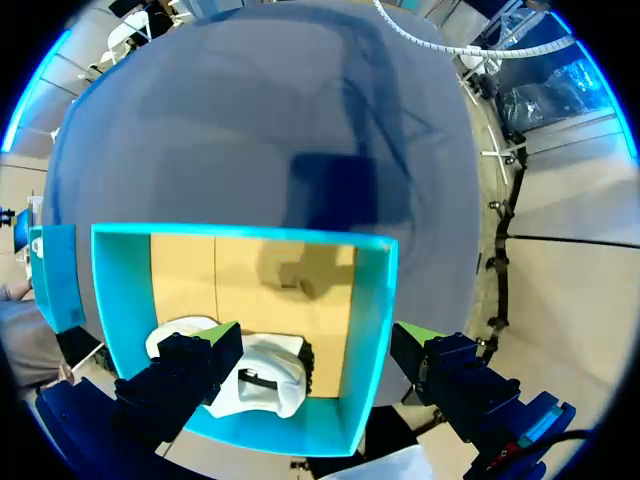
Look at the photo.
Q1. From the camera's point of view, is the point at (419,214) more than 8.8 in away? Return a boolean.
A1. true

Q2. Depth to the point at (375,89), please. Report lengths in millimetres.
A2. about 289 mm

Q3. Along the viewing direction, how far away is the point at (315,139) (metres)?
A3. about 0.294 m

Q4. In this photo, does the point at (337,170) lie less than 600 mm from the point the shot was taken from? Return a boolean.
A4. true

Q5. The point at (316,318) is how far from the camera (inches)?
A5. about 12.0 in

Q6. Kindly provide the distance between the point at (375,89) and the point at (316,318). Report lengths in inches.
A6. about 15.7 in

